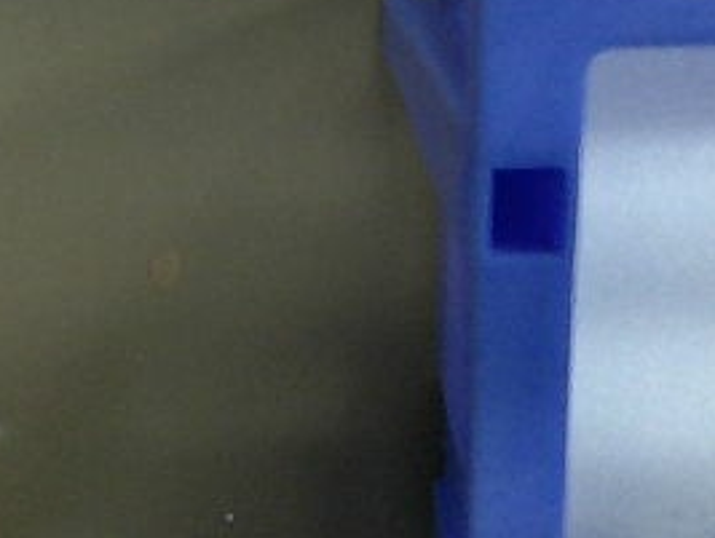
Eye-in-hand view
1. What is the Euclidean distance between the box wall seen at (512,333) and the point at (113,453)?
About 174 mm.
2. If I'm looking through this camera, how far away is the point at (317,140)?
Close to 277 mm.
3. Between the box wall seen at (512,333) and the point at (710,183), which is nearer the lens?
That's the box wall seen at (512,333).
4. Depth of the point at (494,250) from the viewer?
143 mm.
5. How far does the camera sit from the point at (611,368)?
The depth is 273 mm.
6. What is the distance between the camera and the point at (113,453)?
299 mm.
